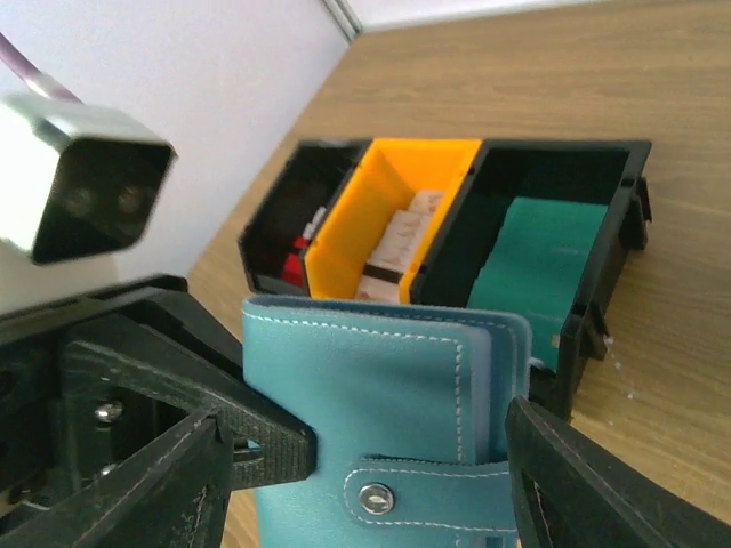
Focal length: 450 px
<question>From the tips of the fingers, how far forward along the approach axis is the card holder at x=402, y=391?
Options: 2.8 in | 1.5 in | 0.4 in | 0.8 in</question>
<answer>0.8 in</answer>
